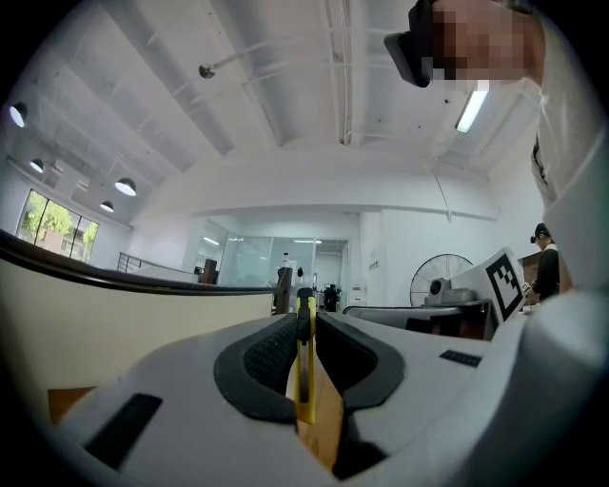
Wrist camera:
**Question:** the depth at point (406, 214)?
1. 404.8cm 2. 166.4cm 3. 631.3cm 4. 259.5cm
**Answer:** 2

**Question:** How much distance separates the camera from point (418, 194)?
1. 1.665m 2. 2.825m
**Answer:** 1

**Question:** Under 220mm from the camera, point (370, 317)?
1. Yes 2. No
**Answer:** 1

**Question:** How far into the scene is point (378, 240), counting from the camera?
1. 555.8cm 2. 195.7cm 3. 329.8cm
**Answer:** 2

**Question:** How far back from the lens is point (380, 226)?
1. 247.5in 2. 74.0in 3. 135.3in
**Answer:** 2

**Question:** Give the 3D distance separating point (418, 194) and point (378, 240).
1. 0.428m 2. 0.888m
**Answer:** 2

